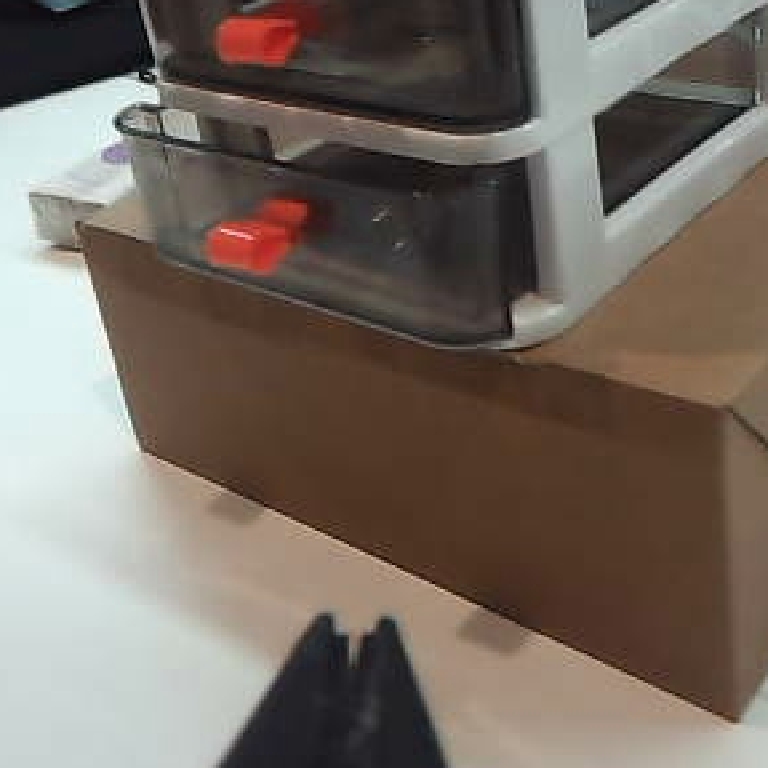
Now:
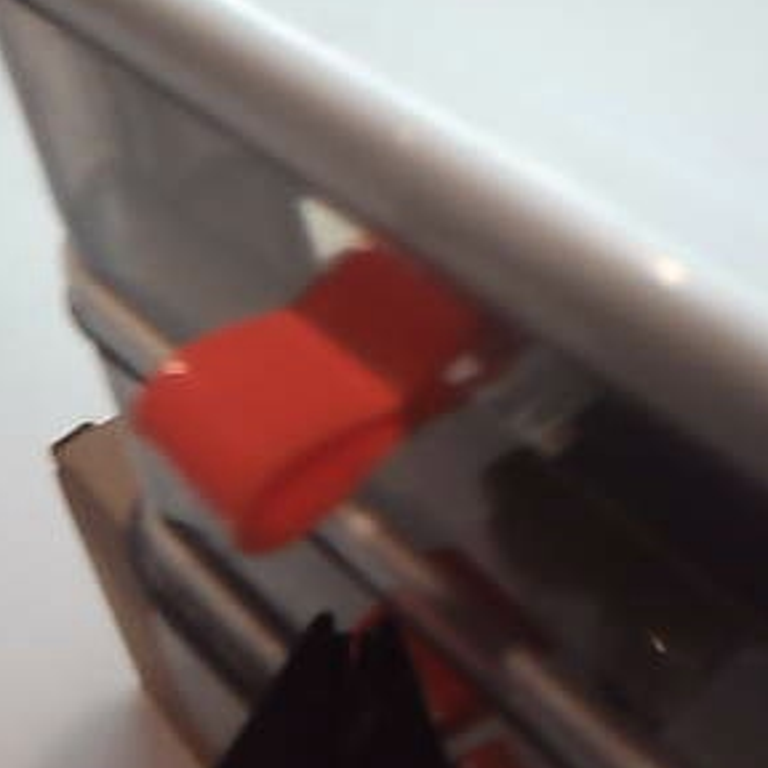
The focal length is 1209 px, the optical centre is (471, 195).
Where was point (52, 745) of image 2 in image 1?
[80, 485]
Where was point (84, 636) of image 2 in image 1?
[90, 436]
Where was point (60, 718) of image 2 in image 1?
[83, 472]
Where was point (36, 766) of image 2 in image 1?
[71, 495]
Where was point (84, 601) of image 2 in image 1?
[86, 422]
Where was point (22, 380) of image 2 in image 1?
[9, 336]
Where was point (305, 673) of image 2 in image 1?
on the gripper
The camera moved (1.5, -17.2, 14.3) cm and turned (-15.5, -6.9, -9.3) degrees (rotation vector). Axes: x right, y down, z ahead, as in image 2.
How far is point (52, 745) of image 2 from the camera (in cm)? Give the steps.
In image 1: (80, 485)
Lens distortion: small
Without the rotation = (80, 485) rotated by (15.5, 6.9, 9.3) degrees = (229, 98)
Disparity in y = 98 - 745 = -647 px
Pixels from centre = 98 - 195 = -97 px
Depth = (focal length × move down - pixels from centre × move ahead) / disparity = (1209 × (-17.2) - (-97) × 14.3) / (-647) = (-20794.8 - (-1387.1)) / (-647) = -19407.7 / (-647) = 30.0 cm
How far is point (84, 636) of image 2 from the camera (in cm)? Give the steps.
In image 1: (90, 436)
Lens distortion: small
Without the rotation = (90, 436) rotated by (15.5, 6.9, 9.3) degrees = (242, 54)
Disparity in y = 54 - 636 = -582 px
Pixels from centre = 54 - 195 = -141 px
Depth = (focal length × move down - pixels from centre × move ahead) / disparity = (1209 × (-17.2) - (-141) × 14.3) / (-582) = (-20794.8 - (-2016.3)) / (-582) = -18778.5 / (-582) = 32.3 cm
